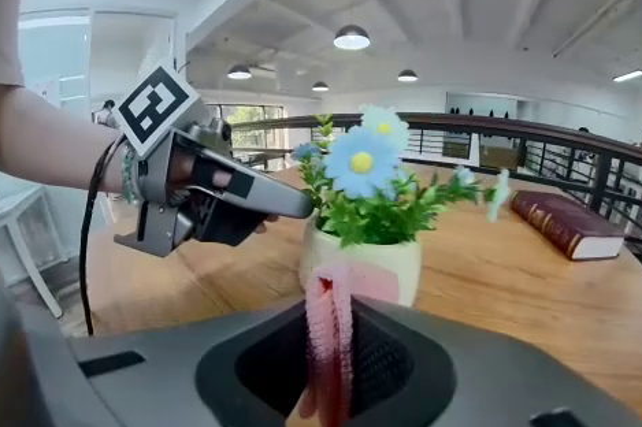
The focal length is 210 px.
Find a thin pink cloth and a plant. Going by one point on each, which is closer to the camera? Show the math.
Thin pink cloth: pixel (330, 288), depth ~ 8.7 cm
Plant: pixel (374, 182), depth ~ 15.2 cm
Depths: 8.7 < 15.2
Answer: thin pink cloth
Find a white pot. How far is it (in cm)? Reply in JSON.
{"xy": [322, 248], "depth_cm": 17.8}
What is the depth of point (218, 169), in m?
0.156
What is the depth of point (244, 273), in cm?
23.4
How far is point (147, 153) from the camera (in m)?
0.129
